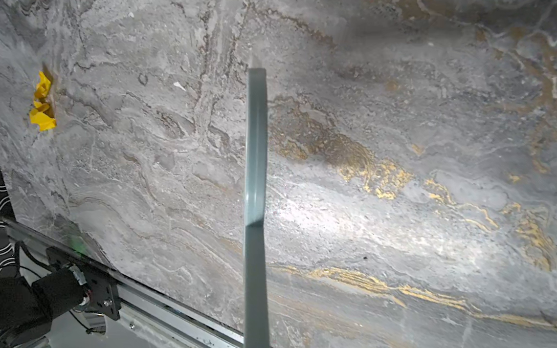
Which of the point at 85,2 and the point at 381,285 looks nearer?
the point at 381,285

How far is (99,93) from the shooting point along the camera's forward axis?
1.221 ft

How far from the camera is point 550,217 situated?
18.7 cm

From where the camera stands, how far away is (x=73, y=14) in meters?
0.362

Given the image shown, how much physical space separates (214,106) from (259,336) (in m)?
0.228

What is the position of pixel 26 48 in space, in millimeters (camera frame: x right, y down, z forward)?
(-338, -157, 431)

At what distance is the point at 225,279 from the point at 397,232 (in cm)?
18.6

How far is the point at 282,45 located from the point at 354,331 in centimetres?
21.8

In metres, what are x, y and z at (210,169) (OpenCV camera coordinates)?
(-0.066, -0.003, 0.311)

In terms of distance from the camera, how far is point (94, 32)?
351 mm

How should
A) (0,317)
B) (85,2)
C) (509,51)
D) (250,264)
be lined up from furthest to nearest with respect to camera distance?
(0,317), (85,2), (509,51), (250,264)

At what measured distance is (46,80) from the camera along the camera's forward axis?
41.7cm

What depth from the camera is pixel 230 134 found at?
0.288m

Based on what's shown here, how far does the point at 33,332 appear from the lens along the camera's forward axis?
16.90 inches

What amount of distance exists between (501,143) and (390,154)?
5.8cm

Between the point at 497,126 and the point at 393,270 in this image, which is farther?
the point at 393,270

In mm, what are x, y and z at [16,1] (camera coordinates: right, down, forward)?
(-335, -206, 415)

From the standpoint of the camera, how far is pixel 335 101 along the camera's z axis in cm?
23.3

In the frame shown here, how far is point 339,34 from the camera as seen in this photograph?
22.2 cm

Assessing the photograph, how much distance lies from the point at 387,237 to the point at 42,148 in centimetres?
51.0

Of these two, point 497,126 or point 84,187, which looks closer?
point 497,126

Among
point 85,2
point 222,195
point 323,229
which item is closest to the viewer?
point 323,229

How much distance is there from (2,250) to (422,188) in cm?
83.4
